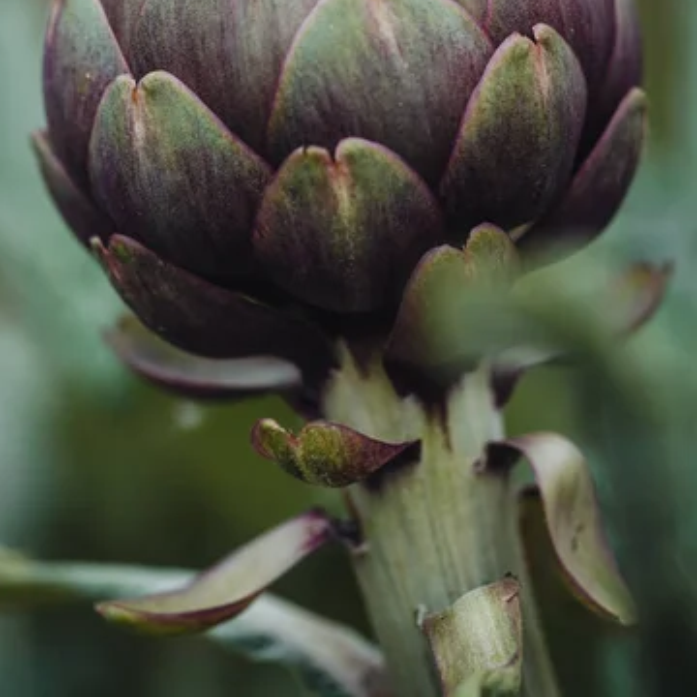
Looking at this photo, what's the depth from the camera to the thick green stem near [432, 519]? 419 millimeters.
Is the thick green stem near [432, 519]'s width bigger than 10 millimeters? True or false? True.
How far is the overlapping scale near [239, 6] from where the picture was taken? 388 millimeters.
